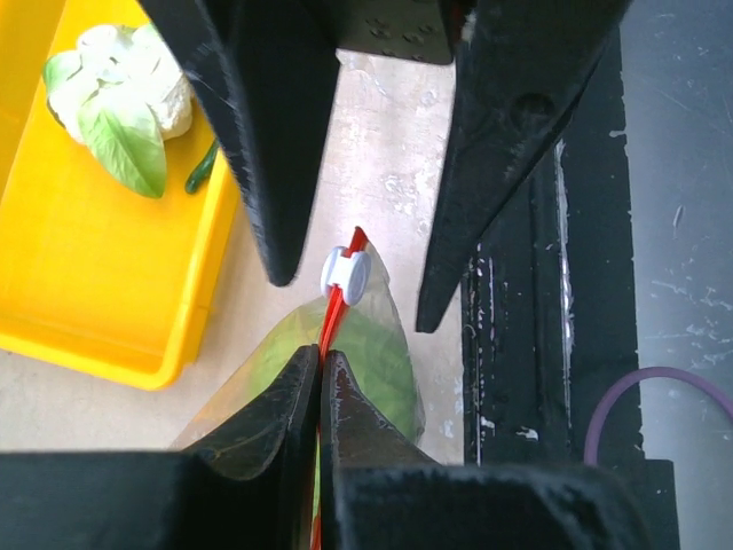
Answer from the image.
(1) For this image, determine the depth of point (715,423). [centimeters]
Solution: Its depth is about 34.1 cm.
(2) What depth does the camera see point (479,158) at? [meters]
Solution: About 0.102 m from the camera.
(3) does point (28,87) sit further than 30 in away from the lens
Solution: No
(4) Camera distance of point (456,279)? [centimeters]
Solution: Point (456,279) sits about 13.1 cm away.
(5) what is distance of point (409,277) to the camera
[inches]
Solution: Around 15.2 in.
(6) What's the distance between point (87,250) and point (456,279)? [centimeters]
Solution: Estimated: 38.5 cm.
